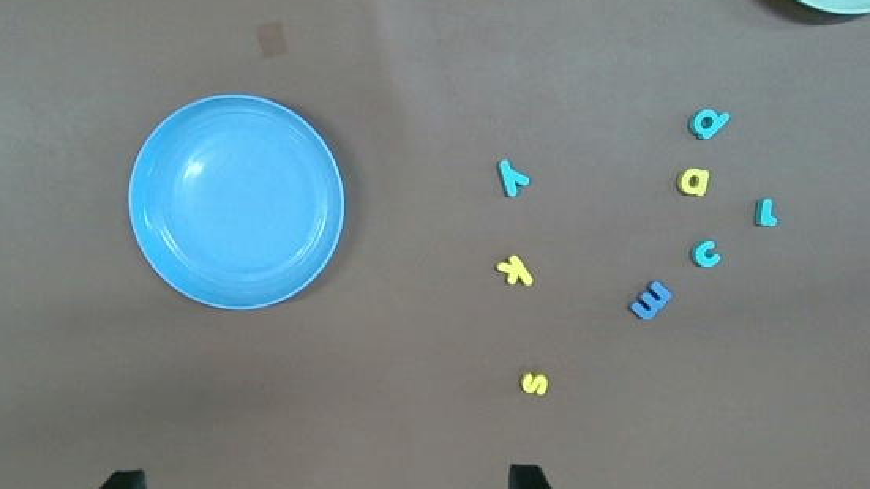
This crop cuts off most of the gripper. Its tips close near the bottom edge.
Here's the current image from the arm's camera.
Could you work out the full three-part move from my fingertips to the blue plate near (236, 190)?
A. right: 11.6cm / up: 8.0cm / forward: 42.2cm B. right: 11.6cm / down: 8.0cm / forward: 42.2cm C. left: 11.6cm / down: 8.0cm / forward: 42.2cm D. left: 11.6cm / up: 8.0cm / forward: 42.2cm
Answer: D.
